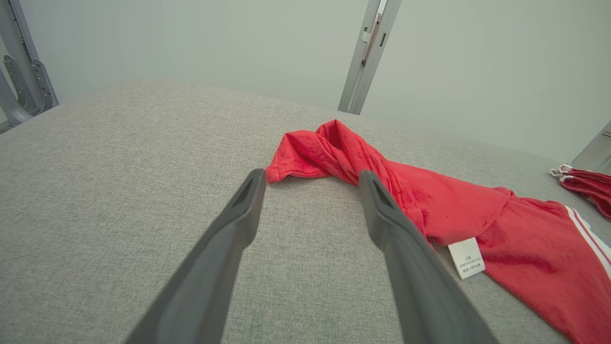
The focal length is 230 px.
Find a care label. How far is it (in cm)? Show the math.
Position in the image: (465, 252)
Endpoints: (461, 241), (473, 274)
Apparent span = √((473 - 461)² + (274 - 241)²) = 35 px
True span ≈ 3.1 cm
Distance from the camera = focal length × true span / apparent span = 230 × 3.1 / 35 = 20.4 cm
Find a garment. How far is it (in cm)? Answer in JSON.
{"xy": [546, 256], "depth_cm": 20.6}
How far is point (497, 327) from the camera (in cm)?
18.0
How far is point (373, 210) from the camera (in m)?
0.08
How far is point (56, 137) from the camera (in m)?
0.25
